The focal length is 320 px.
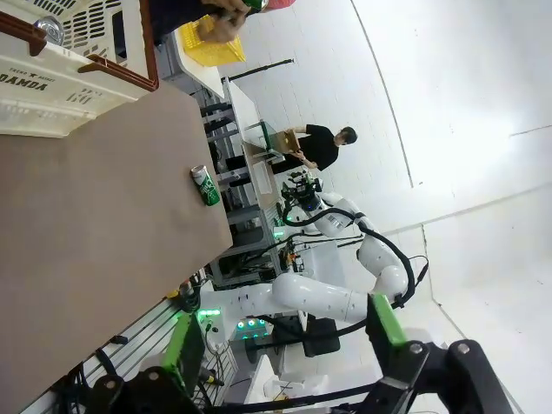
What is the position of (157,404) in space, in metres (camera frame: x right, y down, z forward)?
(-0.039, 0.066, 0.085)

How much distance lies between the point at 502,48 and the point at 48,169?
169.88 inches

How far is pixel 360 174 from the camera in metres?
3.432

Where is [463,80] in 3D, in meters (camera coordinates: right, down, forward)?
(2.145, -1.454, 2.960)

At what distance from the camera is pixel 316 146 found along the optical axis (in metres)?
3.117

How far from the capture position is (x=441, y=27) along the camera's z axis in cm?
289.6

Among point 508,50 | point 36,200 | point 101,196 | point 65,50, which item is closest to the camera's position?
point 65,50

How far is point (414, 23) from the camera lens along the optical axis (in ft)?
9.726

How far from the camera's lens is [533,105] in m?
2.771

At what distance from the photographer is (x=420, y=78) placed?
10.126 ft

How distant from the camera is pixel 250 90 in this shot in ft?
11.356

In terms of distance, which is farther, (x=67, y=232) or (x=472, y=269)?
(x=472, y=269)

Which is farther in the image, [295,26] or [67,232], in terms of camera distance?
[295,26]

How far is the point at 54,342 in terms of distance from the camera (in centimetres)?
35.0

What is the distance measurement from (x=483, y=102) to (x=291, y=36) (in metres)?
2.352

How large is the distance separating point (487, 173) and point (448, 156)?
550 millimetres

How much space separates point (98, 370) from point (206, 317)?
1.578 feet
